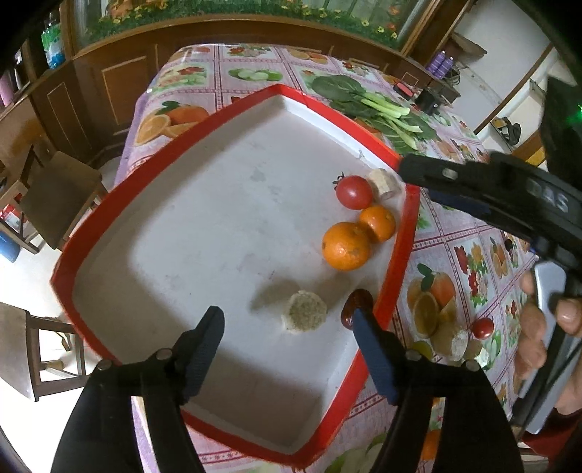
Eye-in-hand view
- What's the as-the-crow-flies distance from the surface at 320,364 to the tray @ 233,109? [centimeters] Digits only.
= 23.1
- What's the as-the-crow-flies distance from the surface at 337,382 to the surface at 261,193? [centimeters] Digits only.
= 15.5
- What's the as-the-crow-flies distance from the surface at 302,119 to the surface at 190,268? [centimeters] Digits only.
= 20.8
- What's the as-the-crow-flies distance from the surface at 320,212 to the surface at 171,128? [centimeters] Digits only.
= 17.3
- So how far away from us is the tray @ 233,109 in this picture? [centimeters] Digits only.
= 18.0
